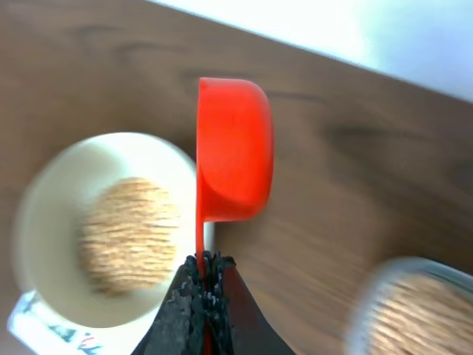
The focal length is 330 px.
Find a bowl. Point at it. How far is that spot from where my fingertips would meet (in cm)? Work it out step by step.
Where the fingertips would meet: pixel (196, 292), depth ~ 9.5 cm
Bowl: pixel (111, 157), depth ~ 32.3 cm
Forward = object depth - fingertip depth = 32.3 - 9.5 = 22.8 cm
Right of the fingertips ~ -8.6 cm
Down from the fingertips ~ -5.1 cm
Total distance = sqrt(forward**2 + right**2 + down**2) = sqrt(22.8**2 + (-8.6)**2 + (-5.1)**2) = 24.9 cm
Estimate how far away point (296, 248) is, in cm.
34.2
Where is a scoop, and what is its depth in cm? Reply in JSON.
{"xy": [235, 127], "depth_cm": 10.9}
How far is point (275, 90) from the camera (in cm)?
41.5
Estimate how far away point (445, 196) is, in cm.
34.0
